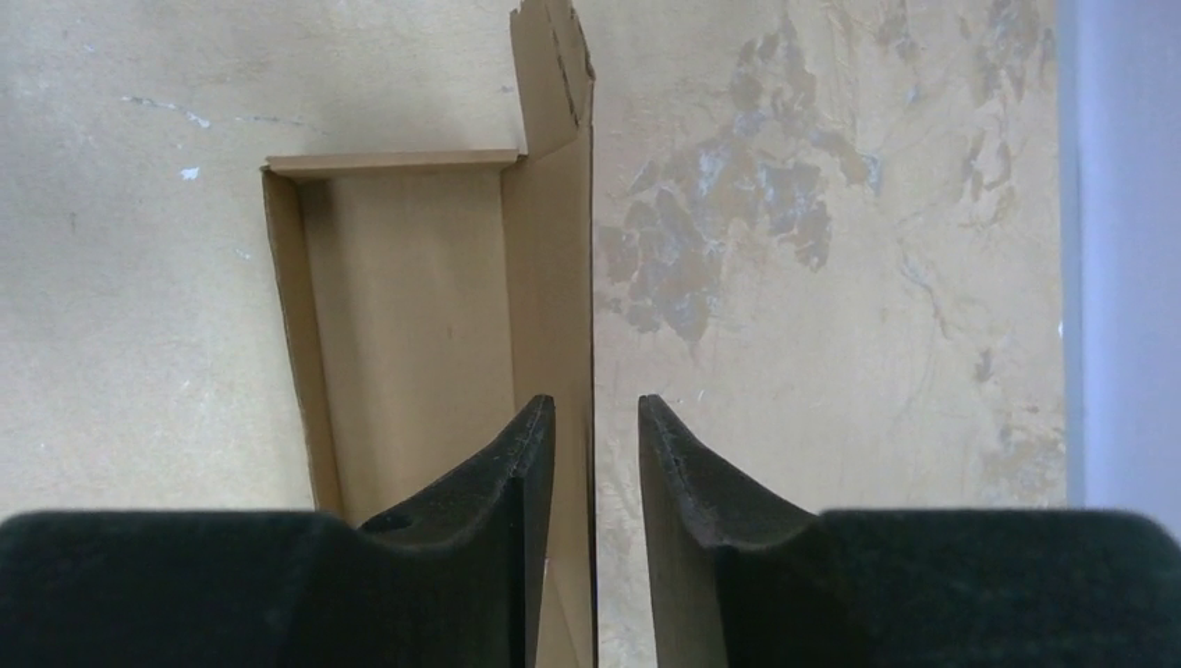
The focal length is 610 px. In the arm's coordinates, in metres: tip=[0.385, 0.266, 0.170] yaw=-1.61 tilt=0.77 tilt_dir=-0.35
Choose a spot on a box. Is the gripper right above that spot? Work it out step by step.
Box: pixel (432, 242)
Going straight down, the gripper lands at: (508, 323)
Offset right in the picture ≈ -0.035 m
Offset up in the picture ≈ 0.039 m
Picture right, in the arm's axes = (cos(yaw), sin(yaw)) = (cos(-1.61), sin(-1.61)) = (-0.039, -0.999)
Picture up, in the arm's axes = (-sin(yaw), cos(yaw)) = (0.999, -0.039)
Move = offset right × picture right + offset up × picture up = -0.035 × (-0.039, -0.999) + 0.039 × (0.999, -0.039) = (0.040, 0.033) m
New position = tip + move = (0.385, 0.266) + (0.040, 0.033) = (0.425, 0.299) m
Length of the move = √(0.040² + 0.033²) = 0.052 m
Lined up (within 0.02 m)? 0.052 ≥ 0.02, so no
